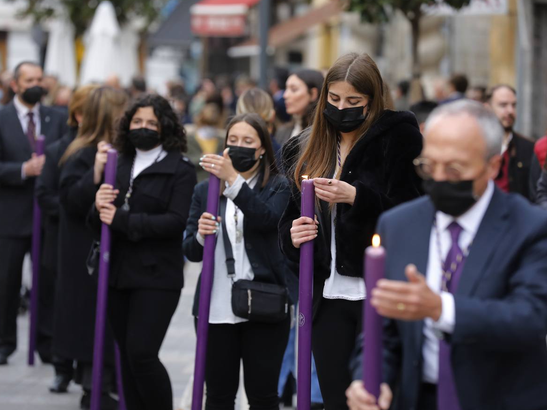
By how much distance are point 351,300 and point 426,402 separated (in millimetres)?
2601

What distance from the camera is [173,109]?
41.3ft

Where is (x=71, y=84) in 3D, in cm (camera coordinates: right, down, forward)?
(-411, -245, 4239)

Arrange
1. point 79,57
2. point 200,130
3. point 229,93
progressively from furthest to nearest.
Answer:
point 79,57 → point 229,93 → point 200,130

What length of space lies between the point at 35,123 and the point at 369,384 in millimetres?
11959

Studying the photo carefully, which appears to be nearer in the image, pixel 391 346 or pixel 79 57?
pixel 391 346

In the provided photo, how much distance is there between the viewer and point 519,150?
15868 millimetres

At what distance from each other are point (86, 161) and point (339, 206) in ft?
15.4

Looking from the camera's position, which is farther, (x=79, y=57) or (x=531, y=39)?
(x=79, y=57)

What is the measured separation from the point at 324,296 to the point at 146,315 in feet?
7.92

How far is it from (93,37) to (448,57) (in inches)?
301

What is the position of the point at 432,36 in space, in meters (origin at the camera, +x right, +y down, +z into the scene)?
(3.39, -3.59, 44.39)

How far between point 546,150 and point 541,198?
1.37m

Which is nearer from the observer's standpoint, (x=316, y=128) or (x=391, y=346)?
(x=391, y=346)

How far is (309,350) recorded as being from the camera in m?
9.45

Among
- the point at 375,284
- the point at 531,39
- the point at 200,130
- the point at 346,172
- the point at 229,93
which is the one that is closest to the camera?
the point at 375,284

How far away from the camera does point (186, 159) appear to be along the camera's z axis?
40.8 feet

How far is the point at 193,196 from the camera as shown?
38.2ft

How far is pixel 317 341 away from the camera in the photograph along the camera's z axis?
30.9ft

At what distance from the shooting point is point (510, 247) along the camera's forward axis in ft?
21.1

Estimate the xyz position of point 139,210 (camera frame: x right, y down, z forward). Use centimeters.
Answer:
(-78, 3, 1210)

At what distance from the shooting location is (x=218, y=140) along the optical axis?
68.3 ft

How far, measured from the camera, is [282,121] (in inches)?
735
